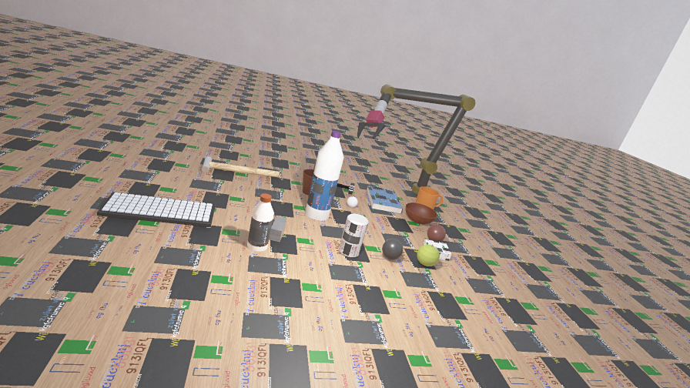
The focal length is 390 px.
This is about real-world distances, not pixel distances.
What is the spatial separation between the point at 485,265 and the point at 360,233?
50.6cm

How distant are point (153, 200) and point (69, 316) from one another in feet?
1.614

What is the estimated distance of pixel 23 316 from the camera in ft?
2.390

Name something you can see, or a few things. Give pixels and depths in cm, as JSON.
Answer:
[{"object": "ball", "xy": [392, 249], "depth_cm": 119.5}, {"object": "block", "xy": [277, 229], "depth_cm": 115.7}, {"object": "book", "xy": [383, 199], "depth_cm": 160.7}, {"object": "hammer", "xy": [236, 168], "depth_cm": 155.5}]

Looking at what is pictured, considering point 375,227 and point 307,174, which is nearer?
point 375,227

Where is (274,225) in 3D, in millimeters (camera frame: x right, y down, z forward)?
(-214, 95, 1173)

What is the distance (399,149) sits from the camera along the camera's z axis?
2.507 m

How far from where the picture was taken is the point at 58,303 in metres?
0.773

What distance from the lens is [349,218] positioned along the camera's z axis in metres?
1.155

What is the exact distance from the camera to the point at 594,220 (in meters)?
2.120

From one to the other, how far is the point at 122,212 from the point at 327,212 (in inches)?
24.78

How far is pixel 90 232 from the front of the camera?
100.1cm

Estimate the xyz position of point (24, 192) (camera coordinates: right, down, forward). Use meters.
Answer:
(-0.903, -0.003, 1.088)

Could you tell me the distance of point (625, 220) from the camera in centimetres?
226.6

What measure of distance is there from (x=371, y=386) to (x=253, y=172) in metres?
1.026

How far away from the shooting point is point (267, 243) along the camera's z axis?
1.115 meters

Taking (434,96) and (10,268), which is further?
(434,96)

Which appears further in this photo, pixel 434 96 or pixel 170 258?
pixel 434 96
